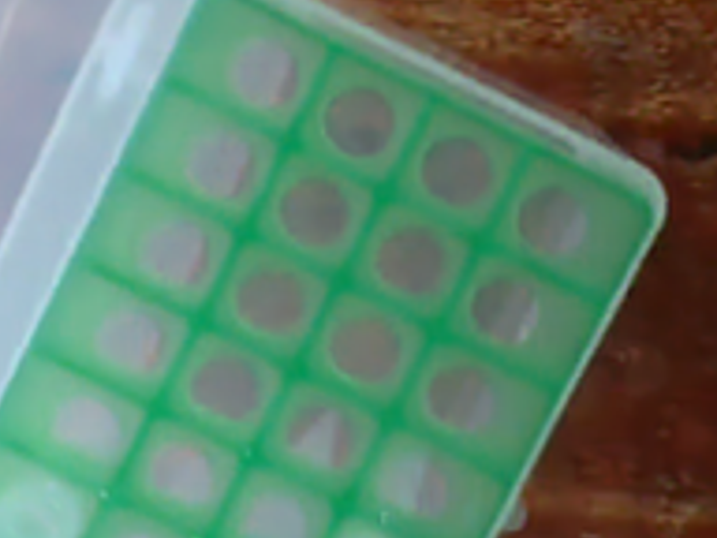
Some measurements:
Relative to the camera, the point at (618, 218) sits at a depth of 272 millimeters.
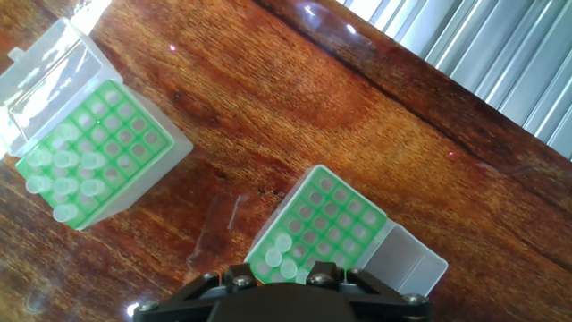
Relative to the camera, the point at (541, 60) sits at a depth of 538 millimeters.
